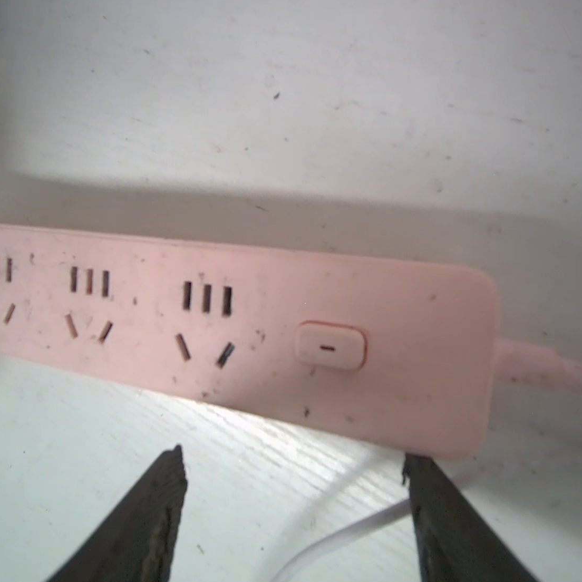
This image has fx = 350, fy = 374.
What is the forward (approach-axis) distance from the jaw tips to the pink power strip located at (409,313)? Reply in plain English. The pink power strip located at (409,313) lies ahead of the gripper tips, along the gripper axis, by 0.010 metres.
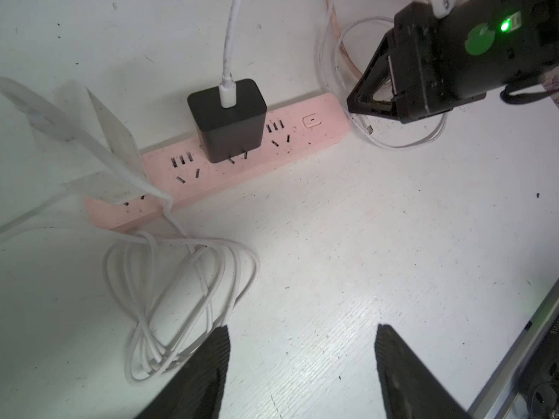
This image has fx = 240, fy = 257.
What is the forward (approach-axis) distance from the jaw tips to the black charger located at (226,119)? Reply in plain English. The black charger located at (226,119) lies ahead of the gripper tips, along the gripper axis, by 0.103 metres.
